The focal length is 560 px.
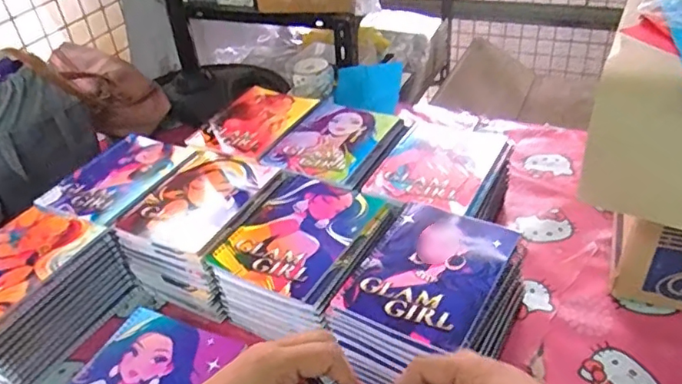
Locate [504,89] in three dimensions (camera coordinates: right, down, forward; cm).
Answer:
(50.2, -31.5, 171.9)

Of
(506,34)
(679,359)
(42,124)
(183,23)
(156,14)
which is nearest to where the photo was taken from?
(679,359)

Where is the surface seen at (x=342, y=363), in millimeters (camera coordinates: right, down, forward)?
(1, 108, 352)

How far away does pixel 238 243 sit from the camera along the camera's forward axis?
2.294 feet

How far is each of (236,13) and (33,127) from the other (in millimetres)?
529

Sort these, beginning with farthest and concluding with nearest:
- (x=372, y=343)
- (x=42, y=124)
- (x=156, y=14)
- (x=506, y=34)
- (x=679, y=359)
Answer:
(x=506, y=34) → (x=156, y=14) → (x=42, y=124) → (x=679, y=359) → (x=372, y=343)

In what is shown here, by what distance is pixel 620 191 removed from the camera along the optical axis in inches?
22.85

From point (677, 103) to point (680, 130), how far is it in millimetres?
27

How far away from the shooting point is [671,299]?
69.7 cm

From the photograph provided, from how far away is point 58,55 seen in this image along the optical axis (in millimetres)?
1111

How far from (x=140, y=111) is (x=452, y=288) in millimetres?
735

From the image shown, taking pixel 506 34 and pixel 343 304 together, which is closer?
pixel 343 304

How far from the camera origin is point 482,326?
0.584m

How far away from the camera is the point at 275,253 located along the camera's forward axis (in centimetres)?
68.2

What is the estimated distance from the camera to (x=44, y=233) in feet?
2.464

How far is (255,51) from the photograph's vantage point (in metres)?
1.588

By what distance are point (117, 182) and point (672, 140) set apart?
0.727 metres

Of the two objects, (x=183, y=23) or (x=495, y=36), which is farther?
(x=495, y=36)

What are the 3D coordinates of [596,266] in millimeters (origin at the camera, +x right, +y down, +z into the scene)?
(351, 102, 769)

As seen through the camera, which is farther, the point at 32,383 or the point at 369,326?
the point at 32,383

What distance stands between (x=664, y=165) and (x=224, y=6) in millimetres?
1004

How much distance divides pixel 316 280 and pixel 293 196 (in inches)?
6.57

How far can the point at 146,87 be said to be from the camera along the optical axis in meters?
1.085
